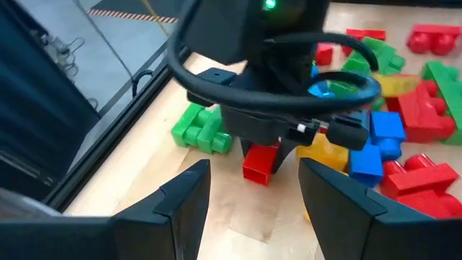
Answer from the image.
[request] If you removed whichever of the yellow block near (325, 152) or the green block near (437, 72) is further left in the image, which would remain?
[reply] The green block.
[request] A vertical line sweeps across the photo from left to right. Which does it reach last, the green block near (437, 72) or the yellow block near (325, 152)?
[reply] The green block.
